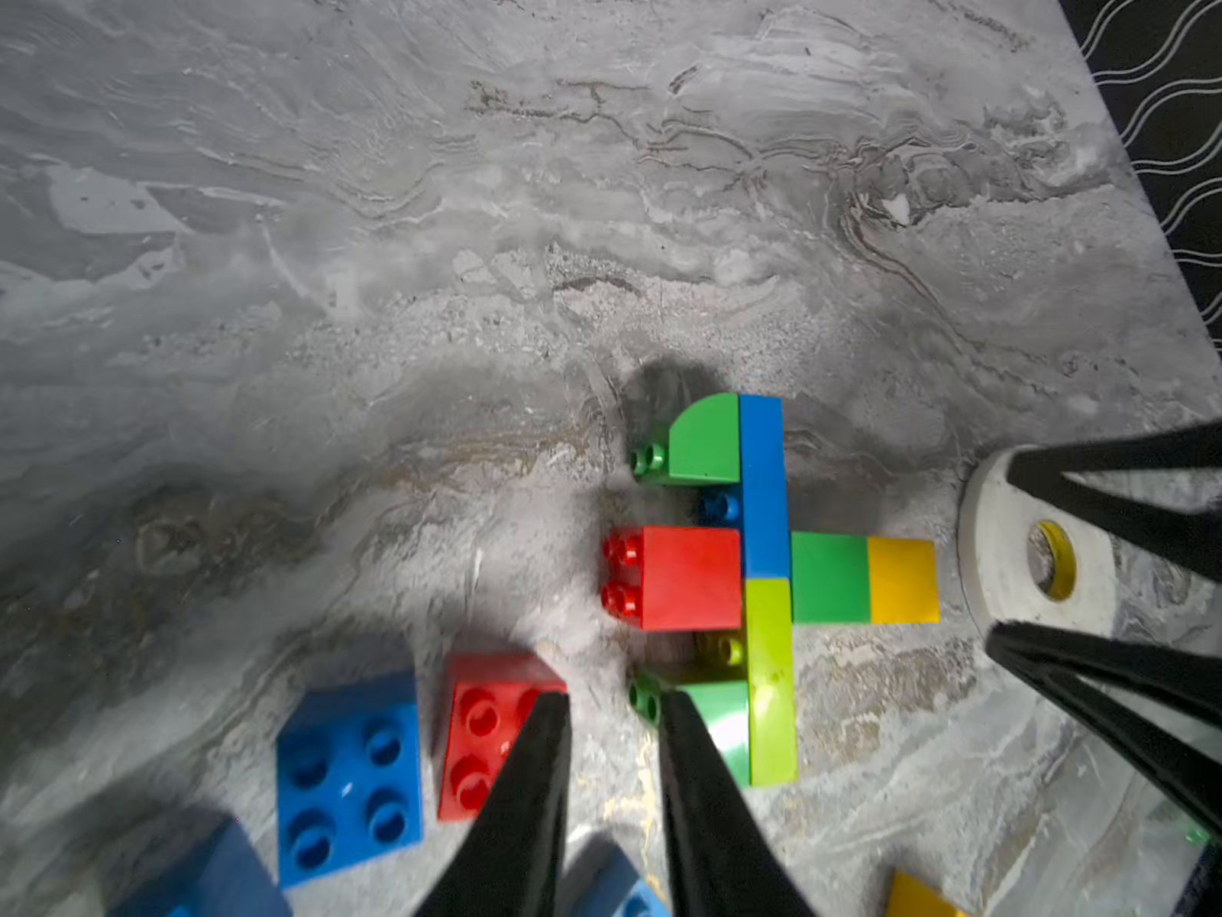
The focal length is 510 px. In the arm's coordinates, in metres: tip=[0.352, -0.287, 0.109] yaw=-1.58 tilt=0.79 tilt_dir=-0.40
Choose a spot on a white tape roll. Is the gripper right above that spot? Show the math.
White tape roll: pixel (1000, 555)
Where the gripper would land: (525, 654)
Gap right in the image ≈ 0.248 m
Gap up in the image ≈ 0.033 m
Image right, in the arm's axes = (cos(yaw), sin(yaw)) = (cos(-1.58), sin(-1.58)) = (-0.009, -1.000)
Image up, in the arm's axes = (-sin(yaw), cos(yaw)) = (1.000, -0.009)
Move = gap right · image right + gap up · image up = 0.248 · (-0.009, -1.000) + 0.033 · (1.000, -0.009) = (0.031, -0.248) m
New position = tip + move = (0.352, -0.287) + (0.031, -0.248) = (0.383, -0.535) m
Distance to move = √(0.031² + (-0.248)²) = 0.250 m
Lined up (within 0.02 m)? 0.250 ≥ 0.02, so no
